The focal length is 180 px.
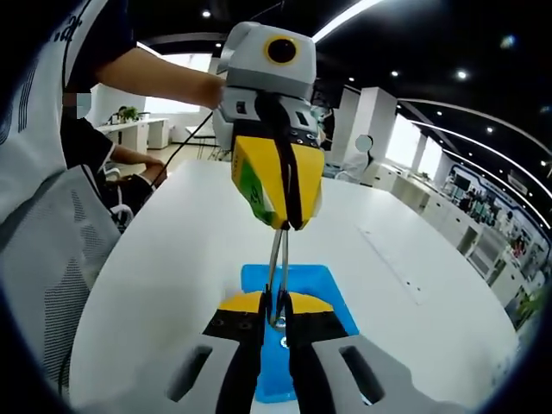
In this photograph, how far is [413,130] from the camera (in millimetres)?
3816

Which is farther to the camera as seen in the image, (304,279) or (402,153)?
(402,153)

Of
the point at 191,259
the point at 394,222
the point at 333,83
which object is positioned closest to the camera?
the point at 191,259

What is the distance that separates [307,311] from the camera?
0.08 metres

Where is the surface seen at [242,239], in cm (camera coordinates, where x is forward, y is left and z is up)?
(35.2, 6.9, -5.5)

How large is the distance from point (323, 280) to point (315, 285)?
17 mm

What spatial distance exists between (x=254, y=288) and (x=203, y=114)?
4.45 metres

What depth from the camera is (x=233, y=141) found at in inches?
4.09

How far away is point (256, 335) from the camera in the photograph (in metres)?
0.07

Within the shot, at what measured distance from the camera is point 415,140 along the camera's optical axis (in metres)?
3.95

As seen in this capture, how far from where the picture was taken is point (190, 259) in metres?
0.27

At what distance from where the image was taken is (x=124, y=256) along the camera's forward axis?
0.726 feet

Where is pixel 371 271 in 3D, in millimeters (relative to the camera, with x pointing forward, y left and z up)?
(338, -200, -128)

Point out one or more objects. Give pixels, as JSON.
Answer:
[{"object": "tweezers", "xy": [278, 259]}]

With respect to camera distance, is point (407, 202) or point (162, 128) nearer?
point (407, 202)

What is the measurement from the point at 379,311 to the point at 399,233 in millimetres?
400

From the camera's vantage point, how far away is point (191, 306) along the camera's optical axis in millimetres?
197

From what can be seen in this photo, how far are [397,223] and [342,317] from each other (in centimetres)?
58.1
